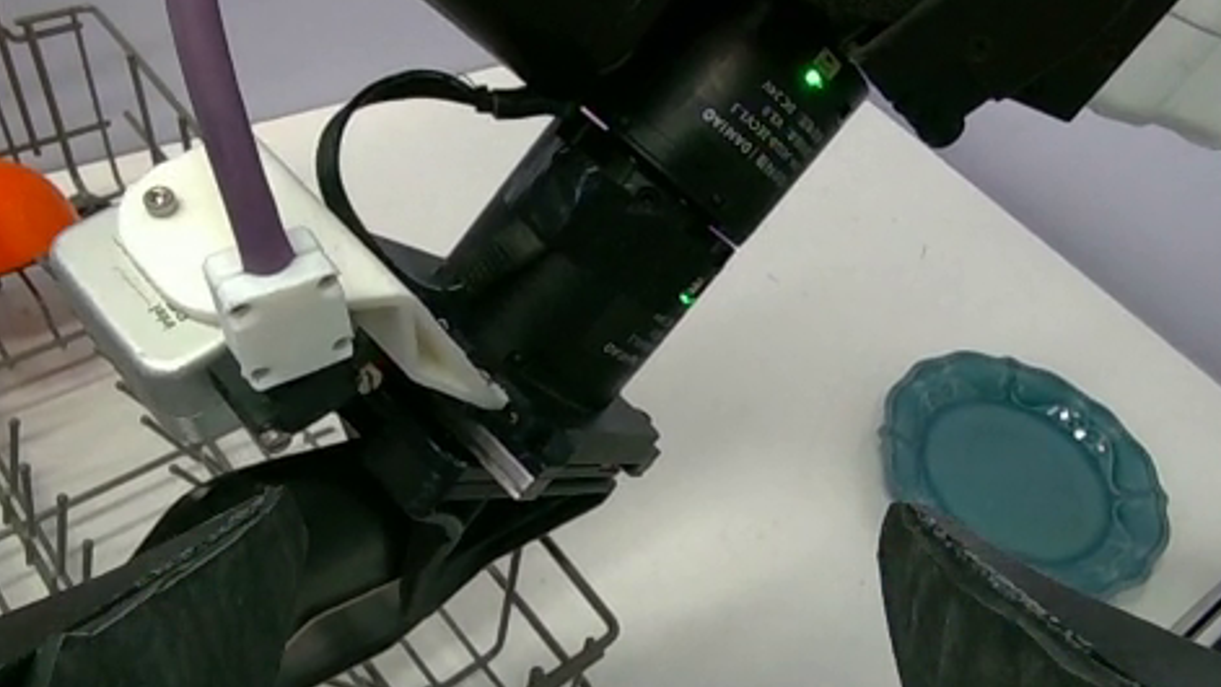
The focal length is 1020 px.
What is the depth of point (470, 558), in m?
0.31
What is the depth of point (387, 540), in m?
0.28
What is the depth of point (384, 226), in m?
0.75
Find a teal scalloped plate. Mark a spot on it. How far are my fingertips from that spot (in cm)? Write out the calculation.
Where the fingertips would meet: at (588, 519), depth: about 14.9 cm
Teal scalloped plate: at (991, 442), depth: about 71.7 cm
Ahead = object depth - fingertip depth = 71.7 - 14.9 = 56.8 cm
Right of the fingertips: about 26.3 cm
Down from the fingertips: about 1.3 cm
Total distance = sqrt(ahead^2 + right^2 + down^2) = sqrt(56.8^2 + 26.3^2 + 1.3^2) = 62.6 cm
